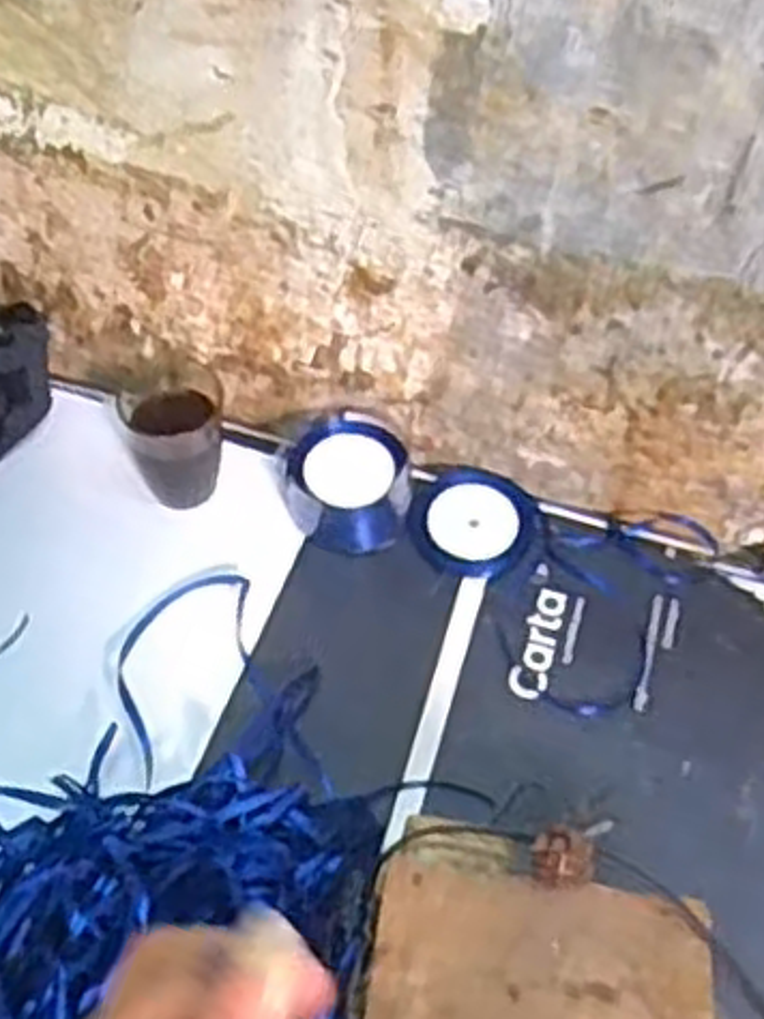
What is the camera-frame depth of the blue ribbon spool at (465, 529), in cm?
86.0
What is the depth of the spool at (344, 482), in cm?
85.6
